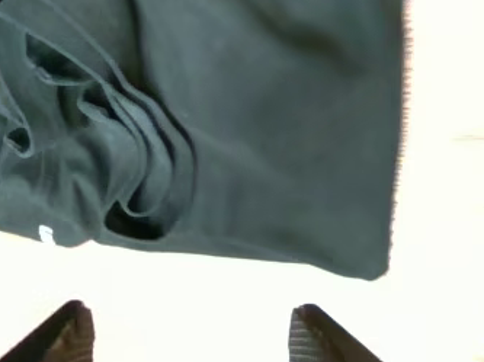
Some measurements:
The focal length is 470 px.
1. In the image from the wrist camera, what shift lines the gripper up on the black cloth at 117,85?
Left: 0.033 m and up: 0.012 m
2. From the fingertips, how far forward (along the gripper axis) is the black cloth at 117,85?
0.133 m
